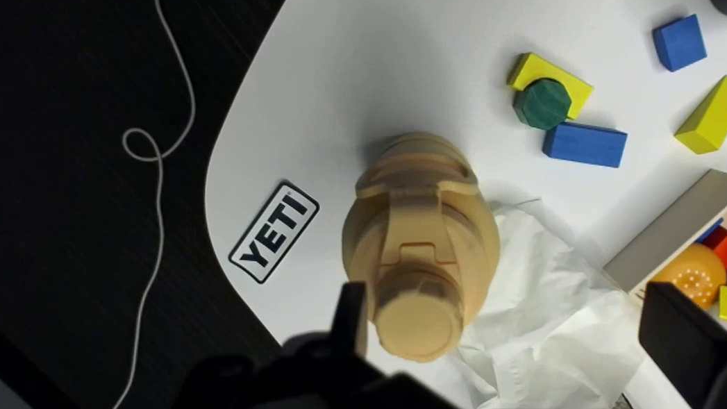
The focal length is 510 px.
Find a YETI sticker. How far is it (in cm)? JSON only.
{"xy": [289, 209], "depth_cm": 47.9}
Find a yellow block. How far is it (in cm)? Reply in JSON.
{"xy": [703, 131], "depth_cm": 42.9}
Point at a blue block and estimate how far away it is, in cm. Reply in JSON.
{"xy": [577, 143], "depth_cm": 42.5}
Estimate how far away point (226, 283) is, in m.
1.358
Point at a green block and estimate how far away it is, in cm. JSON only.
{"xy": [543, 101], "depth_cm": 40.6}
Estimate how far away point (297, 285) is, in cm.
50.4
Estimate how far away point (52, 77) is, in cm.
118.9
